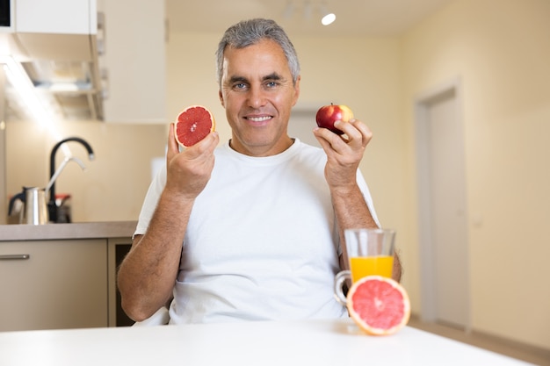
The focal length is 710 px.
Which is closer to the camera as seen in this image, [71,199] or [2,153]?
[2,153]

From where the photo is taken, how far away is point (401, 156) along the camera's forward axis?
662 cm

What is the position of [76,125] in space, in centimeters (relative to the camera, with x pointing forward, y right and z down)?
(463, -130, -38)

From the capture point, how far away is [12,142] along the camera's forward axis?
4.00 m

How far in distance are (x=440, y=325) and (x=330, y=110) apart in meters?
4.73

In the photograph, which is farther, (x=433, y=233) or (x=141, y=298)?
(x=433, y=233)

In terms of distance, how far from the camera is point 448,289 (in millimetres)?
5941

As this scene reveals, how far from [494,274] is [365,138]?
3859 mm

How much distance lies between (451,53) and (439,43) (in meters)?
0.25

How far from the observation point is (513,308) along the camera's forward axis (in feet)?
15.5

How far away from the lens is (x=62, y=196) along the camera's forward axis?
13.5ft

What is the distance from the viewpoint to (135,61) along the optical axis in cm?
422

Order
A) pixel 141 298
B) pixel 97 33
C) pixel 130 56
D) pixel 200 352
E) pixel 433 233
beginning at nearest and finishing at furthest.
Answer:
pixel 200 352 → pixel 141 298 → pixel 97 33 → pixel 130 56 → pixel 433 233

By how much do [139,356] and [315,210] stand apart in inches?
32.6

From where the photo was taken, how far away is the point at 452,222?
19.1 ft

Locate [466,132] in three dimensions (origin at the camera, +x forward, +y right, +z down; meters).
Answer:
(5.41, 1.46, -0.38)

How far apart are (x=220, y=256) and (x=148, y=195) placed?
0.25m

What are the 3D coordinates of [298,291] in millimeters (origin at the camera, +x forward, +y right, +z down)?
(1541, 51, 237)

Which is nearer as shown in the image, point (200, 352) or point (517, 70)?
point (200, 352)

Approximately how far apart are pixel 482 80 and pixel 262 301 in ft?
13.3

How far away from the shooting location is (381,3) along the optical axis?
18.3ft

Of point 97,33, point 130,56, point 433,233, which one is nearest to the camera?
point 97,33

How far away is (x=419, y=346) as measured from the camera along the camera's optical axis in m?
0.91
